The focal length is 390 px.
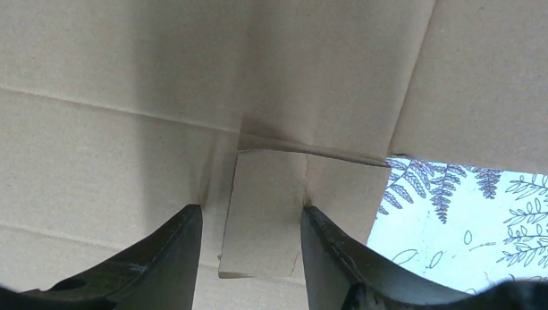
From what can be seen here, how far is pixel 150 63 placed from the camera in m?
0.13

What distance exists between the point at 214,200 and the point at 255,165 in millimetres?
22

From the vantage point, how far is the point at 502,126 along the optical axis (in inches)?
5.54

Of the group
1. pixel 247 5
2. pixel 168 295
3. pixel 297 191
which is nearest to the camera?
pixel 168 295

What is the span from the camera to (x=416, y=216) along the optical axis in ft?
0.50

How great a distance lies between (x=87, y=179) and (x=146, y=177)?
2.4 centimetres

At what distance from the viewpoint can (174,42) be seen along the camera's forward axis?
13.2cm

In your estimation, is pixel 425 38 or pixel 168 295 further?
pixel 425 38

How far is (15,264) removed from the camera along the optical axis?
0.16 m

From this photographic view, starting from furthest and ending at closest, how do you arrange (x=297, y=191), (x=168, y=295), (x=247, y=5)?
1. (x=297, y=191)
2. (x=247, y=5)
3. (x=168, y=295)

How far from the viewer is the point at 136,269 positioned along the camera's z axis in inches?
3.29

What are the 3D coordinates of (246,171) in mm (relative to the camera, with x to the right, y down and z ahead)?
(-11, 7, 146)

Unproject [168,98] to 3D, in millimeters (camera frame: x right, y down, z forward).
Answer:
(-38, -20, 138)

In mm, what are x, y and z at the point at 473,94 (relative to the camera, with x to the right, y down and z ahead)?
(68, -21, 137)

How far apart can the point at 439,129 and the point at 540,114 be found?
34mm

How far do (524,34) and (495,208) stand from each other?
63 mm

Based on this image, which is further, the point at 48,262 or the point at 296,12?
the point at 48,262

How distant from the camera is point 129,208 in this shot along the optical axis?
15.3 centimetres

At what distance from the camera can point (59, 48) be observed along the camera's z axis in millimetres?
133

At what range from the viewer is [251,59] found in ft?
0.44

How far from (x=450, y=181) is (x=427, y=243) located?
27mm

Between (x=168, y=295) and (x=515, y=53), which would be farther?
(x=515, y=53)

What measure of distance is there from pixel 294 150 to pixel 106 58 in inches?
2.94
